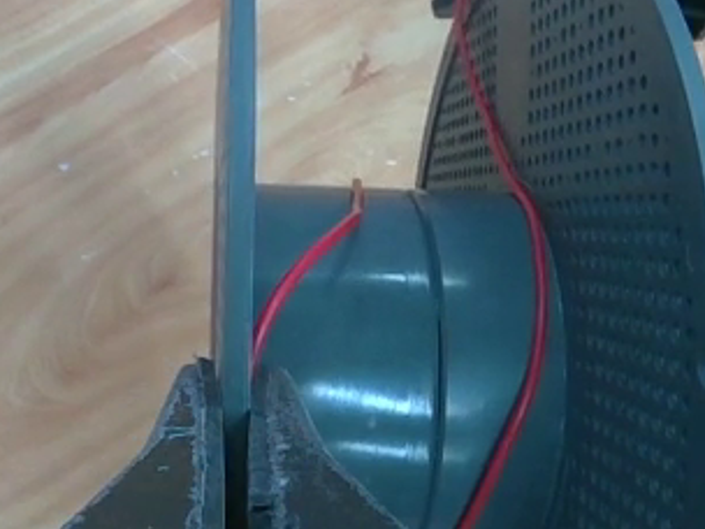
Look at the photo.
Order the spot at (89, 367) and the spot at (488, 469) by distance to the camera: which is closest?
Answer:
The spot at (488, 469) is closer to the camera.
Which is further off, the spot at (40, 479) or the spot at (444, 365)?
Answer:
My answer is the spot at (40, 479).
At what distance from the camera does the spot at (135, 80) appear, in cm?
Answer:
The depth is 43.3 cm.
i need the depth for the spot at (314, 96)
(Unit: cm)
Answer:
Roughly 45.8 cm.
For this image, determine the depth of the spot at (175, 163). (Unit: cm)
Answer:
43.0 cm or so.
